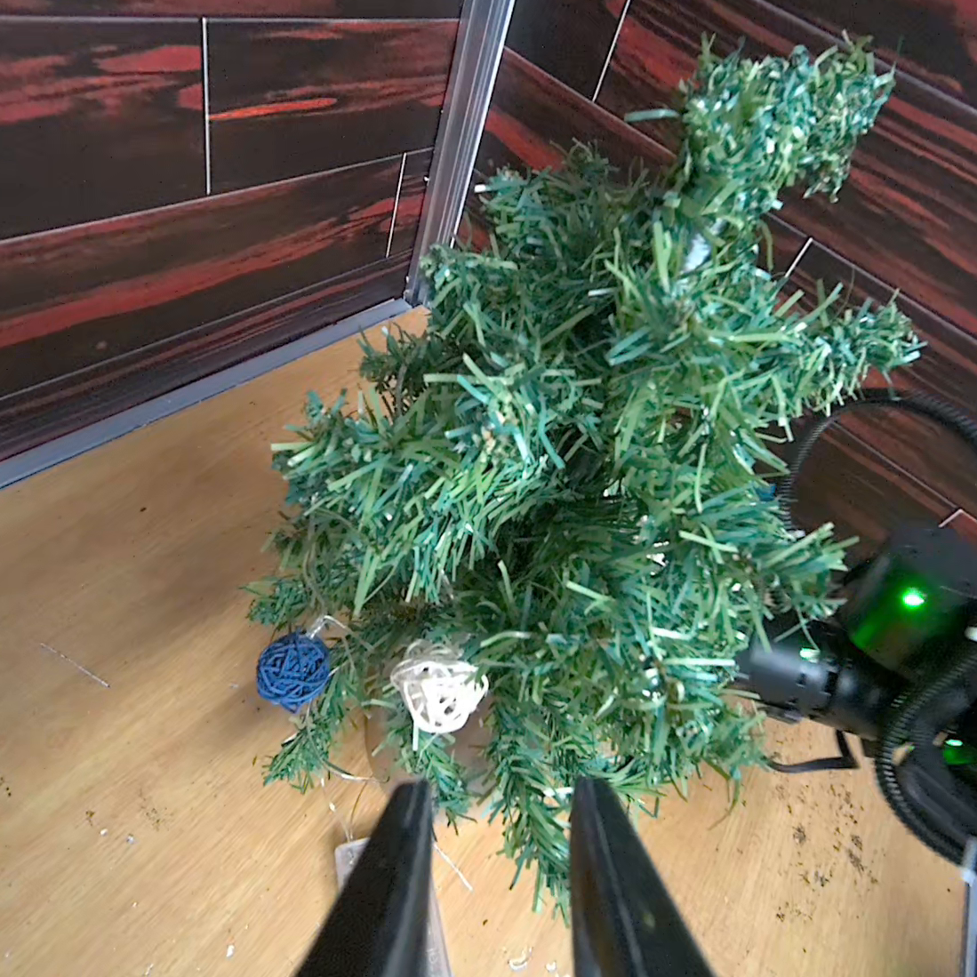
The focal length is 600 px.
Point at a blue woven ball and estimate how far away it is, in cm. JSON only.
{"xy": [296, 659], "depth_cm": 25.4}
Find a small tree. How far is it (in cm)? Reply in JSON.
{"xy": [539, 515], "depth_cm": 19.5}
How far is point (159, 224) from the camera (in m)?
0.434
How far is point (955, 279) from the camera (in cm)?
44.6
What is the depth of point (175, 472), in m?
0.474
